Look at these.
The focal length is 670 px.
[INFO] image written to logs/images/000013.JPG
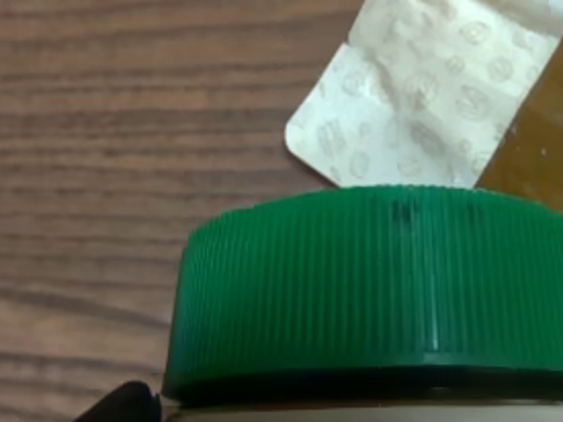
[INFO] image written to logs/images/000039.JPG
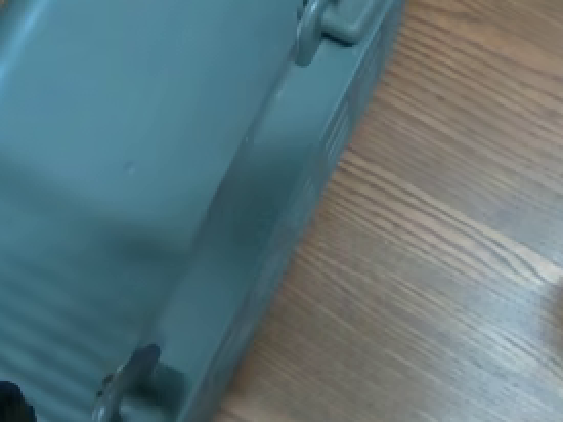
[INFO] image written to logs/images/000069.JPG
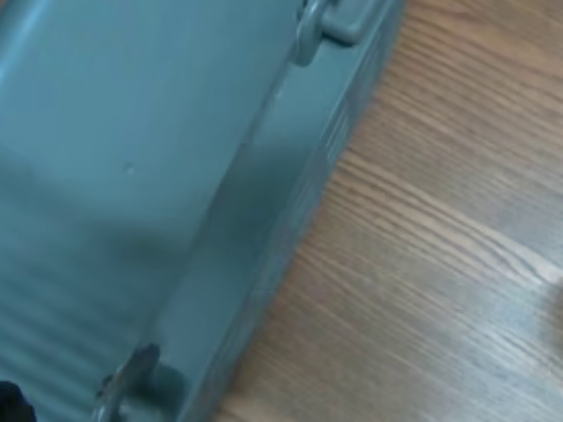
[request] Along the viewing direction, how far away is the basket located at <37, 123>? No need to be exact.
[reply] 46 centimetres
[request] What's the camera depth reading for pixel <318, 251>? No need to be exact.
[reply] 42 centimetres
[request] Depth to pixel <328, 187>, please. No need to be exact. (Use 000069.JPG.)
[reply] 43 centimetres
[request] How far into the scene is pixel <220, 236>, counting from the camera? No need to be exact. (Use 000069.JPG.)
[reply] 15 centimetres
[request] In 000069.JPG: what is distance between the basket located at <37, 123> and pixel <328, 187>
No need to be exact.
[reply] 19 centimetres
